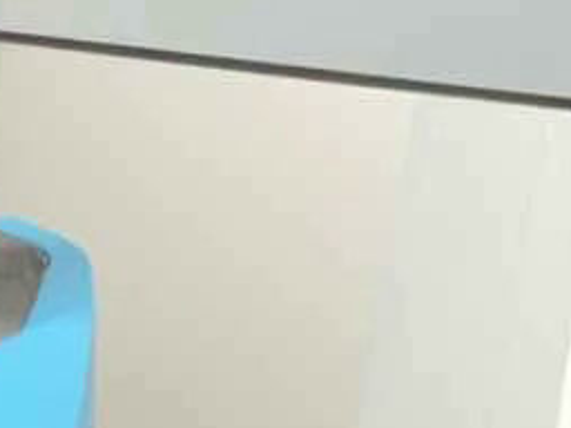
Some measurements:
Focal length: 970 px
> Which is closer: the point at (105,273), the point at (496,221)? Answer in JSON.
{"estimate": "point at (496,221)"}
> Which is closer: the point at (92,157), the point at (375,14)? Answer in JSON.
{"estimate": "point at (375,14)"}
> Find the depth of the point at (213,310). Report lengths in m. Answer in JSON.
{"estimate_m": 1.23}
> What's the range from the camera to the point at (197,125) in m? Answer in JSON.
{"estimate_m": 1.21}
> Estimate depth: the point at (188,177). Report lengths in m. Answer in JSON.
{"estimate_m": 1.22}
